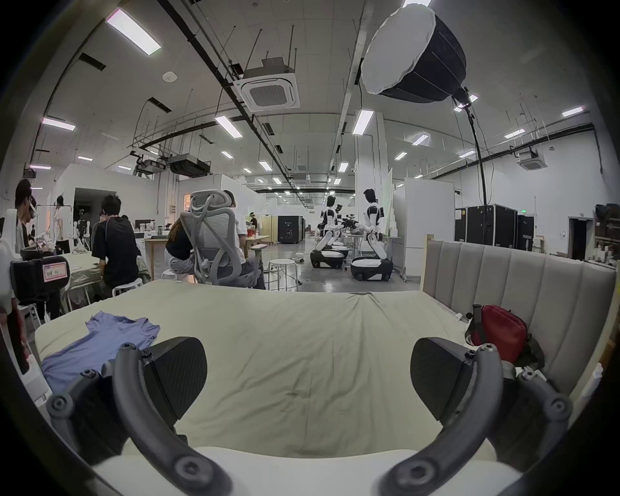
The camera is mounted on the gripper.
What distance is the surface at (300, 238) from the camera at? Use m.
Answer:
7.39 m
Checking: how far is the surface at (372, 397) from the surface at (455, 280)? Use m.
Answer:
0.72 m
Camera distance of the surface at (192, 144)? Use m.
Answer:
5.57 m
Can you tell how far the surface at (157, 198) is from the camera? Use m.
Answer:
5.53 m
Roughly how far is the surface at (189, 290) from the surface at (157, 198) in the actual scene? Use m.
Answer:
7.37 m
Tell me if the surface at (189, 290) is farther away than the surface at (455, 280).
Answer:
yes
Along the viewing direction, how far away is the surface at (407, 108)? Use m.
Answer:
4.12 m
